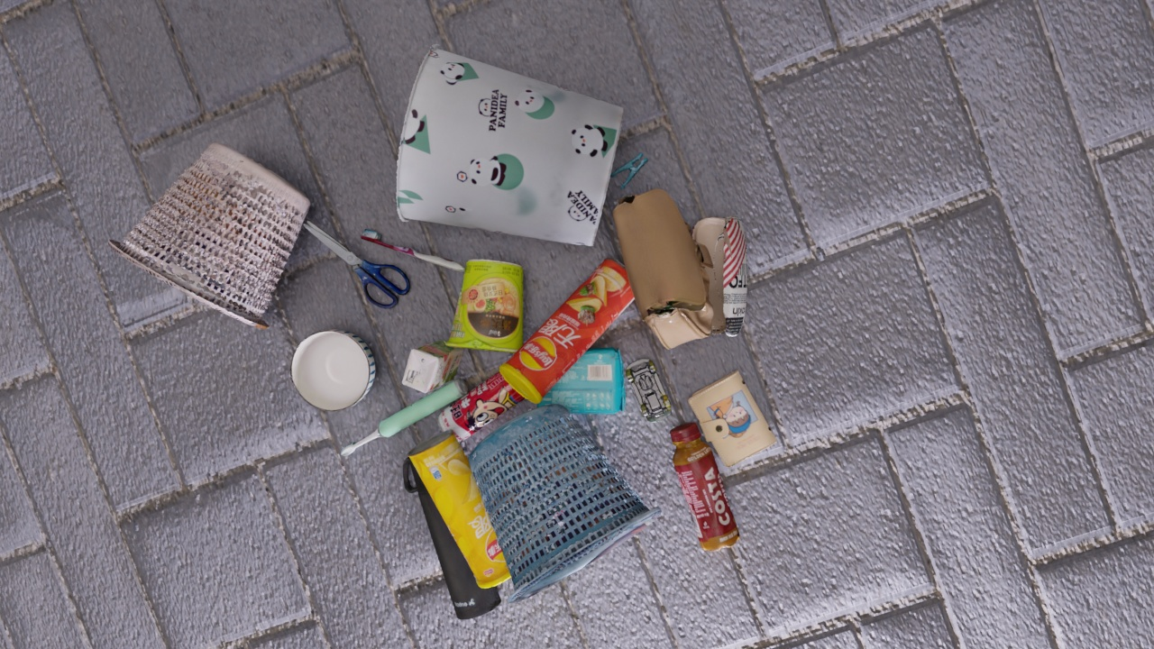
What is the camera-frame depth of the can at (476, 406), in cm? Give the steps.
Edges: (443, 430), (509, 384)
Real span across the line of sight ≈ 11.5 cm
Span in pixels = √((509 − 443)² + (430 − 384)²) = 80 px
Focal length ≈ 830 px
Depth = focal length × real span ÷ span in pixels = 830 × 11.5 ÷ 80 = 119.3 cm
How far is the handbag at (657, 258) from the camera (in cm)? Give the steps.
Edges: (644, 192), (689, 341)
Real span across the line of sight ≈ 20.3 cm
Span in pixels = √((689 − 644)² + (341 − 192)²) = 156 px
Depth = focal length × real span ÷ span in pixels = 830 × 20.3 ÷ 156 = 108.0 cm
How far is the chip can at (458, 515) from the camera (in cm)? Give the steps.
Edges: (428, 440), (504, 582)
Real span across the line of sight ≈ 22.1 cm
Span in pixels = √((504 − 428)² + (582 − 440)²) = 161 px
Depth = focal length × real span ÷ span in pixels = 830 × 22.1 ÷ 161 = 113.9 cm
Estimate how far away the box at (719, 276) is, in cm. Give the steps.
Edges: (713, 217), (736, 336)
Real span across the line of sight ≈ 16.5 cm
Span in pixels = √((736 − 713)² + (336 − 217)²) = 121 px
Depth = focal length × real span ÷ span in pixels = 830 × 16.5 ÷ 121 = 113.2 cm
